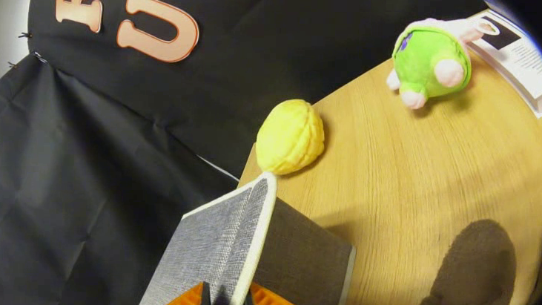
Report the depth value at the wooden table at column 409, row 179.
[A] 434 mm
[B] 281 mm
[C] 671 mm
B

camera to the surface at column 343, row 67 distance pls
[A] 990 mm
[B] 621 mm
B

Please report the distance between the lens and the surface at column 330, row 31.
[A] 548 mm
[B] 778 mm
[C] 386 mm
A

